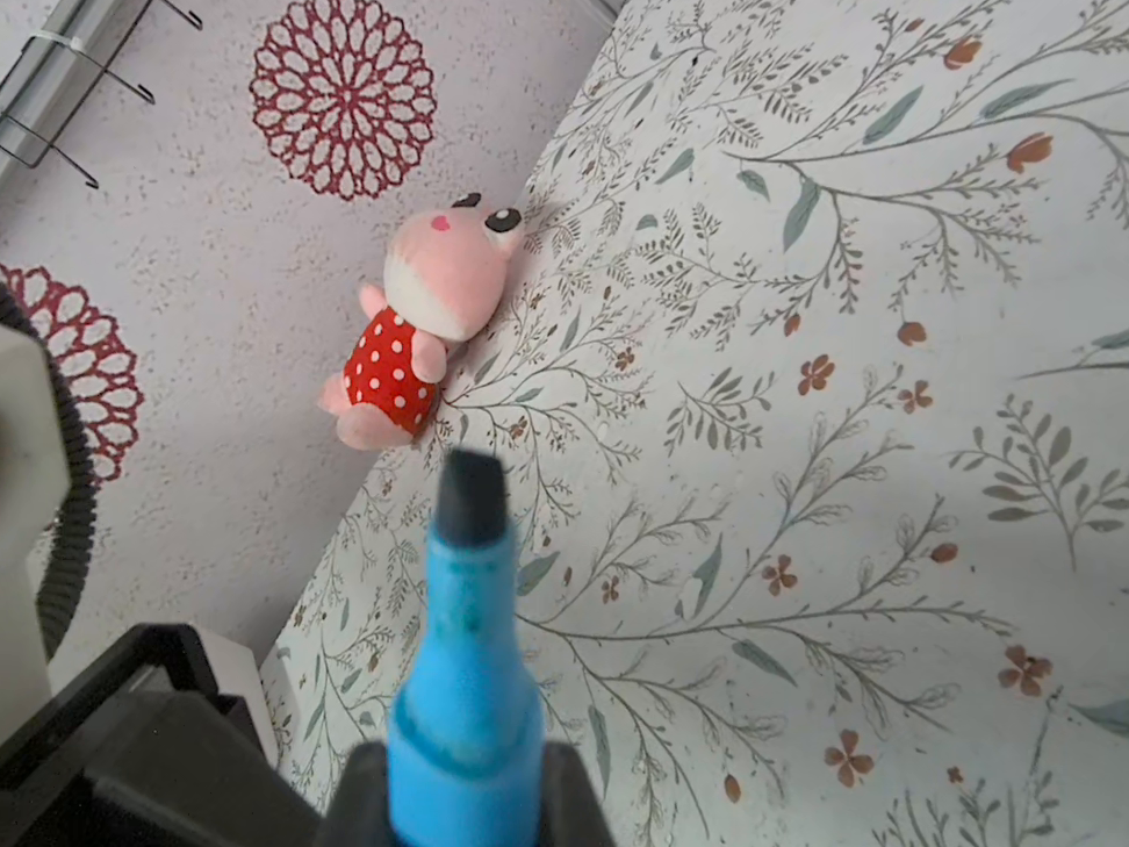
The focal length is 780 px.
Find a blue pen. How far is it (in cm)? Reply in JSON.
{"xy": [464, 715], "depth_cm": 6.6}
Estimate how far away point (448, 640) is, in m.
0.065
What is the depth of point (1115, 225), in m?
0.246
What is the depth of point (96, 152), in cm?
62.7
